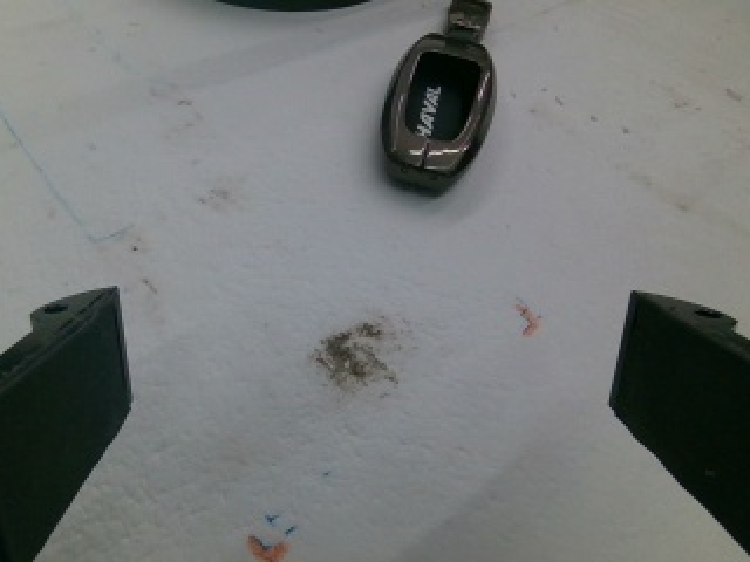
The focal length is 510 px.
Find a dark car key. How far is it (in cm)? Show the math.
Pixel: (441, 92)
Edges: (387, 96), (493, 96)
Size in the image = 493 - 387 = 106 px
Actual size ≈ 4.2 cm
Distance from the camera = focal length · actual size / size in the image = 510 · 4.2 / 106 = 20.2 cm
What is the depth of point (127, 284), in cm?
15.4
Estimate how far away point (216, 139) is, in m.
0.195
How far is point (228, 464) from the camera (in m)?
0.126
